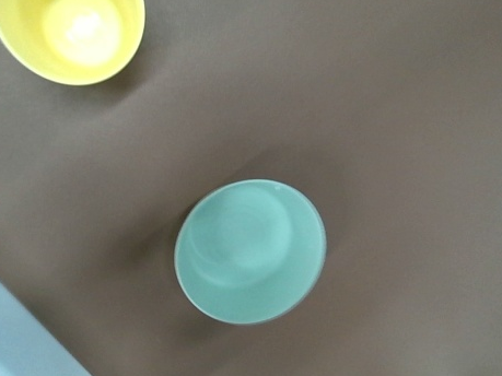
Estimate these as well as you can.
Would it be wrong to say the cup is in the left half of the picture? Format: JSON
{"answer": "no"}
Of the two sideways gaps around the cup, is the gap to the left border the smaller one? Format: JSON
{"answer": "yes"}
